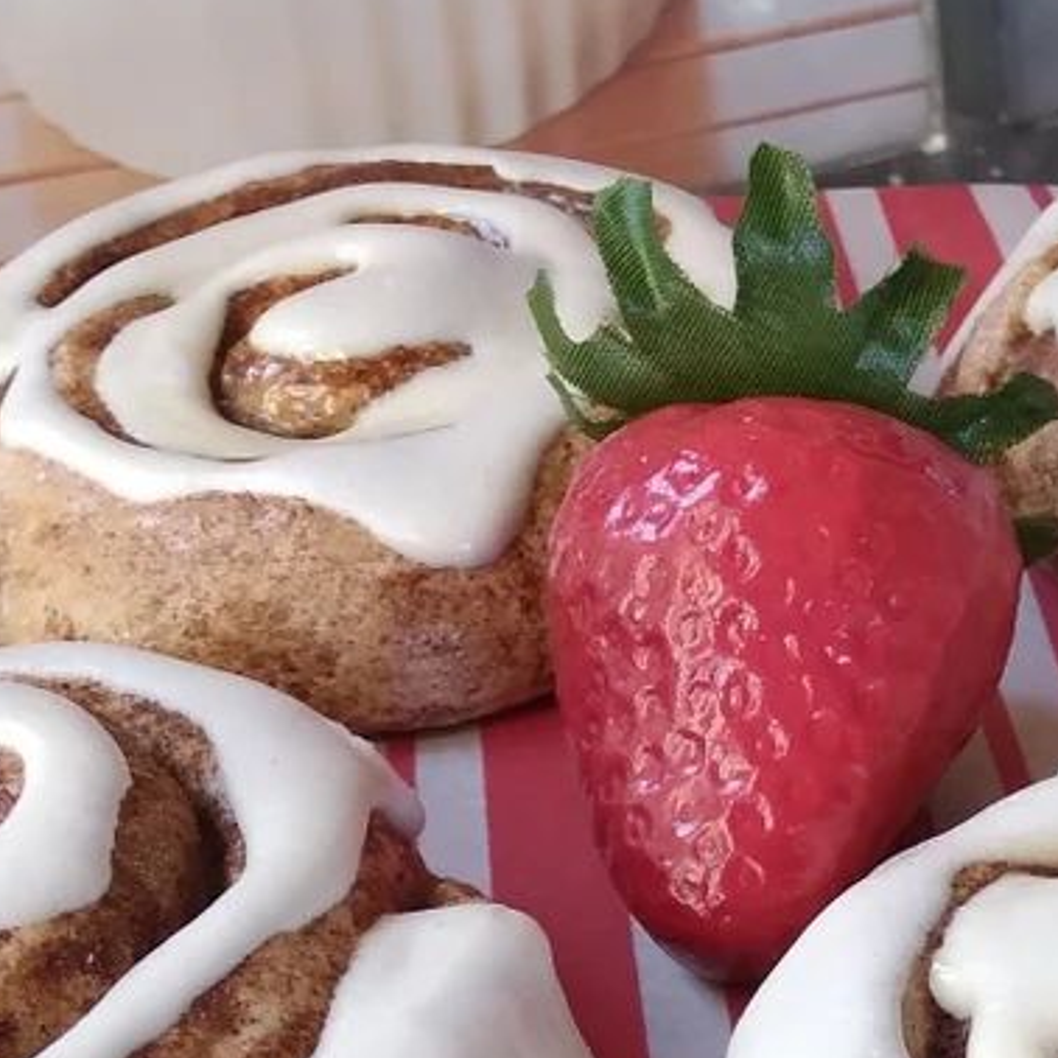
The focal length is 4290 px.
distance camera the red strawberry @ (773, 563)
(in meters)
0.325 m.
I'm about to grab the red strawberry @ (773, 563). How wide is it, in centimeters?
3.6 cm.
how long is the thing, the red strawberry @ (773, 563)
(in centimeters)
6.4 cm.
